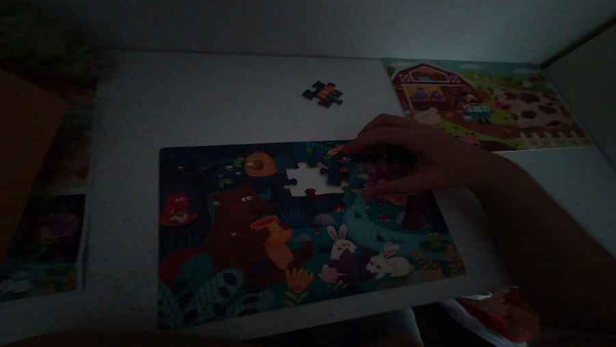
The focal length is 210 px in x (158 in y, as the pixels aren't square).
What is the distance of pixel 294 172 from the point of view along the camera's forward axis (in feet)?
0.815

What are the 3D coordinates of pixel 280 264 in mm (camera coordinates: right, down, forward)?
(-27, 119, 196)

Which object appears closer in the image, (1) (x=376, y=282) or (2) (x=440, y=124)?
(1) (x=376, y=282)

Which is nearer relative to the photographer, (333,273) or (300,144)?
(333,273)

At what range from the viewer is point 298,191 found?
23.7cm

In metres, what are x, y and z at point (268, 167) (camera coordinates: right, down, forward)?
(-0.046, -0.008, 0.246)

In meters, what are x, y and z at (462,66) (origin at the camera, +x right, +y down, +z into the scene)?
(0.259, -0.232, 0.392)

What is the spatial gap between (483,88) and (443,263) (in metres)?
0.372

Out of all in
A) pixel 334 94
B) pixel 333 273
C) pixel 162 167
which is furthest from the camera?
pixel 334 94

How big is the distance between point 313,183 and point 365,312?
17.9 centimetres

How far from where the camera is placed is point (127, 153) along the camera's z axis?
0.739 feet

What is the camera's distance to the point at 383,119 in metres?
0.242

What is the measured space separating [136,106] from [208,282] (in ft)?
0.869

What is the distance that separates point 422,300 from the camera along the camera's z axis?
199 millimetres

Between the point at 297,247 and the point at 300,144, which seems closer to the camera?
the point at 297,247

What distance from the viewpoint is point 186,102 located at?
26.6cm

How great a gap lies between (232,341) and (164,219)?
159 mm

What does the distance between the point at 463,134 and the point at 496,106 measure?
0.107 meters

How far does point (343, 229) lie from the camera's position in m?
0.223

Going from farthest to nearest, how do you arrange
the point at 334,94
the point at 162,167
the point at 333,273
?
the point at 334,94 → the point at 162,167 → the point at 333,273

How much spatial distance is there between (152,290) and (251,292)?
87 millimetres

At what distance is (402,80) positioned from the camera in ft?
1.159

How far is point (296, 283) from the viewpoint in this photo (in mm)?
190
